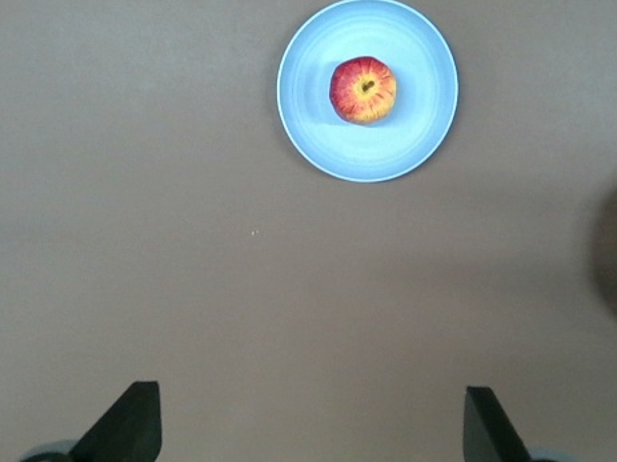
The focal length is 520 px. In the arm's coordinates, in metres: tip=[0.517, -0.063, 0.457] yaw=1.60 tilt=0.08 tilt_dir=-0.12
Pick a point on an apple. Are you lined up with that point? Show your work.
Apple: pixel (365, 89)
Spot straight below the gripper: (341, 207)
Gap right in the image ≈ 0.028 m
Gap up in the image ≈ 0.132 m
Image right, in the arm's axes = (cos(yaw), sin(yaw)) = (cos(1.60), sin(1.60)) = (-0.029, 1.000)
Image up, in the arm's axes = (-sin(yaw), cos(yaw)) = (-1.000, -0.029)
Move = gap right · image right + gap up · image up = 0.028 · (-0.029, 1.000) + 0.132 · (-1.000, -0.029) = (-0.133, 0.024) m
Goal = tip + move = (0.517, -0.063) + (-0.133, 0.024) = (0.384, -0.039) m
Distance to move = √((-0.133)² + 0.024²) = 0.135 m
Lined up (within 0.02 m)? 0.135 ≥ 0.02, so no
